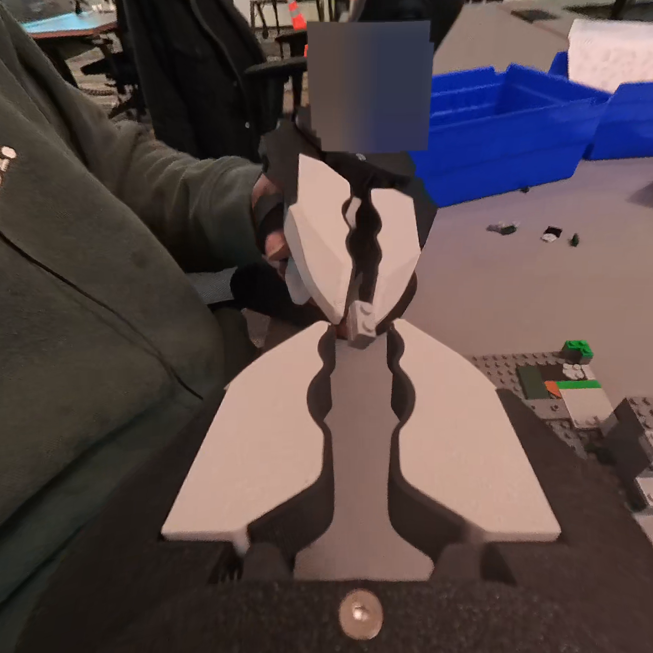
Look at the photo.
[INFO] shallower of the dark grey block @ column 636, row 436 and the baseplate @ column 495, row 363: the dark grey block
[INFO] the green brick @ column 577, row 351 distance from viewpoint: 28cm
[INFO] nearer to lens (the spot at column 73, row 511 / the spot at column 347, row 275): the spot at column 347, row 275
[INFO] dist the baseplate @ column 495, row 363 to the dark grey block @ column 636, row 436: 11cm
